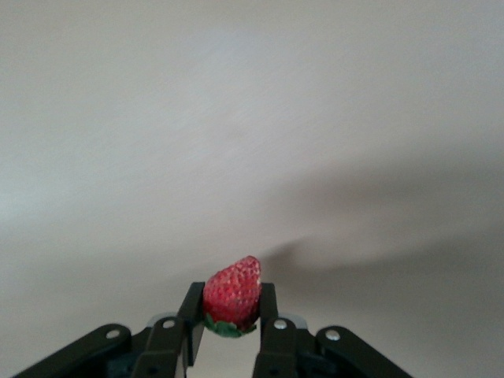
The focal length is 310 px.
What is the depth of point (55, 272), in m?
0.242
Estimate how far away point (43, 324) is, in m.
0.252
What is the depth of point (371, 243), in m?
0.192
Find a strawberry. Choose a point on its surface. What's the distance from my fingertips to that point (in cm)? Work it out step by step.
Where the fingertips would meet: at (233, 301), depth ≈ 16.4 cm
Strawberry: at (231, 291), depth ≈ 13.7 cm
Forward = object depth − fingertip depth = 13.7 − 16.4 = -2.7 cm
Right of the fingertips ≈ 0.1 cm
Down from the fingertips ≈ -1.4 cm
Straight-line distance = √(forward² + right² + down²) = √((-2.7)² + 0.1² + (-1.4)²) = 3.0 cm
